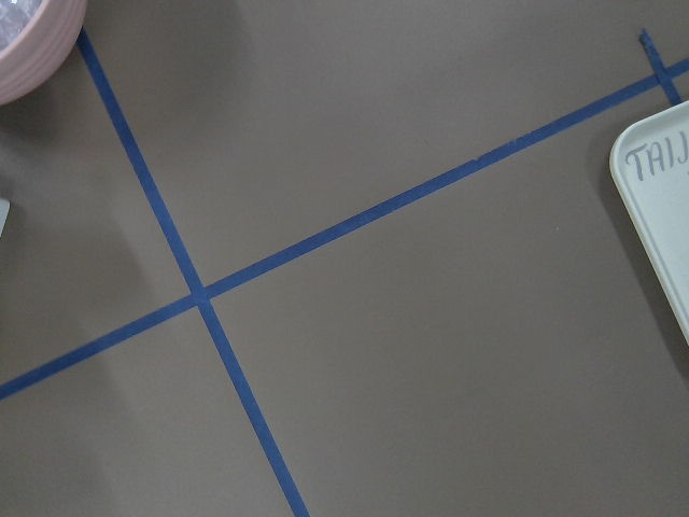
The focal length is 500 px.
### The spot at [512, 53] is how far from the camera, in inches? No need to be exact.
16 inches

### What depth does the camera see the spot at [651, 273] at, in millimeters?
386 millimeters

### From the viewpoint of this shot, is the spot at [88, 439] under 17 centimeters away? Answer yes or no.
No

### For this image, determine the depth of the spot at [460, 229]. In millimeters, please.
384 millimeters

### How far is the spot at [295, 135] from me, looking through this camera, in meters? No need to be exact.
0.38 meters

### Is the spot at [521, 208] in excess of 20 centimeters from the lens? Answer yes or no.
Yes

